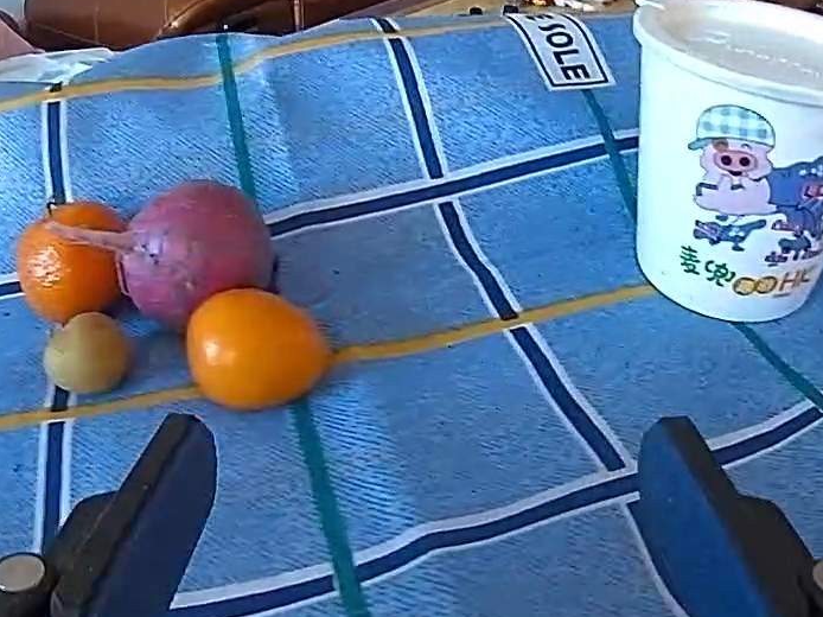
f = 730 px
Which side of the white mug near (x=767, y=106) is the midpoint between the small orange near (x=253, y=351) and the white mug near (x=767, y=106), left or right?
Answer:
left
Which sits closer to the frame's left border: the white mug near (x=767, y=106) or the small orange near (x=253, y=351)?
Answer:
the small orange
